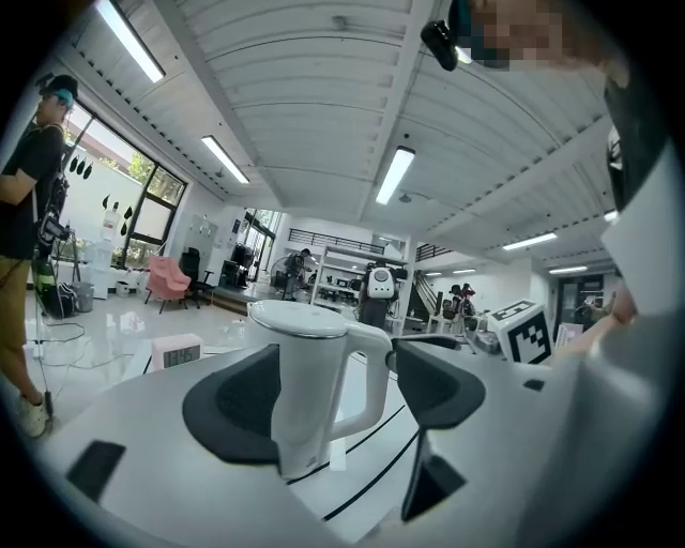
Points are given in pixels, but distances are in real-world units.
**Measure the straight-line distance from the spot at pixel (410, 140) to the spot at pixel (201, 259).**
443 centimeters

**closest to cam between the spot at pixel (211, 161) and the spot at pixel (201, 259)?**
the spot at pixel (211, 161)

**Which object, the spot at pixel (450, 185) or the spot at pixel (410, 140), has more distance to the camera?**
the spot at pixel (450, 185)

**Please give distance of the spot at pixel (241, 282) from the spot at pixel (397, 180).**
493 centimeters

